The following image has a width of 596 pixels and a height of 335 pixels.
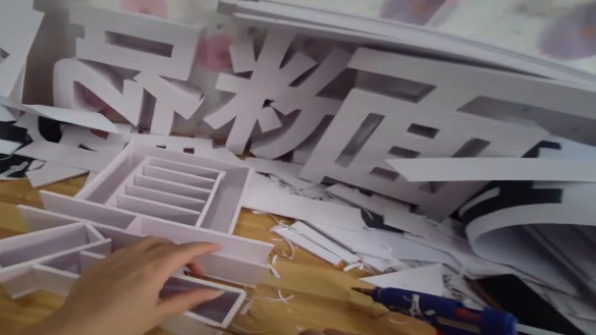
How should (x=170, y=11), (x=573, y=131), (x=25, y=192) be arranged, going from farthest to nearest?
(x=573, y=131), (x=170, y=11), (x=25, y=192)

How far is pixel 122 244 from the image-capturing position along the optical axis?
0.26 m

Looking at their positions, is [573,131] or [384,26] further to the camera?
[573,131]

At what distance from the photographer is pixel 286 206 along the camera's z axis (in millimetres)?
486

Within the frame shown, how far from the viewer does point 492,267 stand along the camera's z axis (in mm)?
489

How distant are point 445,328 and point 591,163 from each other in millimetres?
355

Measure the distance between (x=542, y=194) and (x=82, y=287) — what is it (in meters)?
0.48

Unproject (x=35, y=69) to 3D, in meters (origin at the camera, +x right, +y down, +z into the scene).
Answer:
(-0.512, -0.268, 0.538)

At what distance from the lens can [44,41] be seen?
1.751 feet

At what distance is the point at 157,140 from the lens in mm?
537

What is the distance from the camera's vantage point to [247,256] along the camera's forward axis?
1.012 ft

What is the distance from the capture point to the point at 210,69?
54.9cm

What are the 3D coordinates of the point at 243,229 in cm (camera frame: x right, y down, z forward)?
(-7.2, 10.8, 41.7)

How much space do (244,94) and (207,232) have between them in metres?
0.32

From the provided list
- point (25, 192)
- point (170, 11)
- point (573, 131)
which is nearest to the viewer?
point (25, 192)

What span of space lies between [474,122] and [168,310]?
444mm

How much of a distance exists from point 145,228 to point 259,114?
34.0cm

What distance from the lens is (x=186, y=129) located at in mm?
619

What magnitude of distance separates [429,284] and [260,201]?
9.25 inches

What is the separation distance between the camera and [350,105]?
0.49 metres

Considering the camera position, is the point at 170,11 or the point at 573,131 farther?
the point at 573,131

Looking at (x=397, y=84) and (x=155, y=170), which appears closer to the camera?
(x=155, y=170)

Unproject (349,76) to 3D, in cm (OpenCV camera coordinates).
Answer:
(6.4, -17.4, 53.5)
